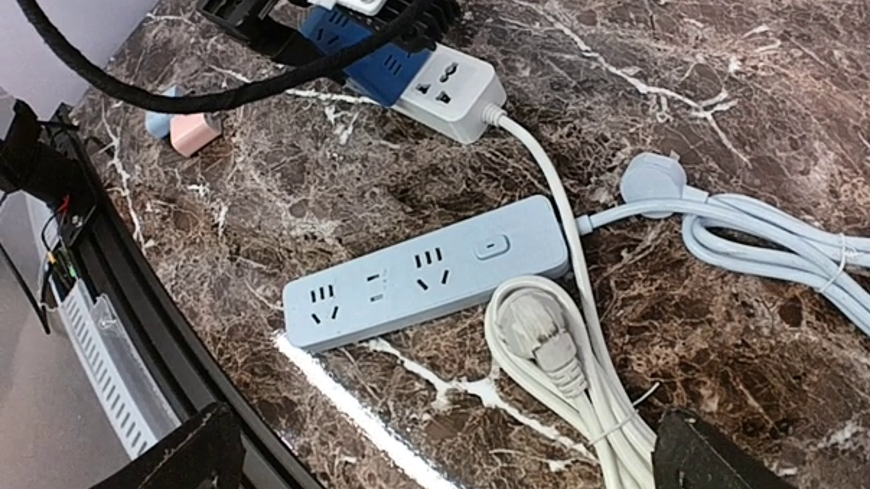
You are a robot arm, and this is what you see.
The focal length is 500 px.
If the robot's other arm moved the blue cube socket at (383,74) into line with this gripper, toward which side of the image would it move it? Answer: Right.
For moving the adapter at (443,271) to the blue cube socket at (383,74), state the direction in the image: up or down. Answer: Up.
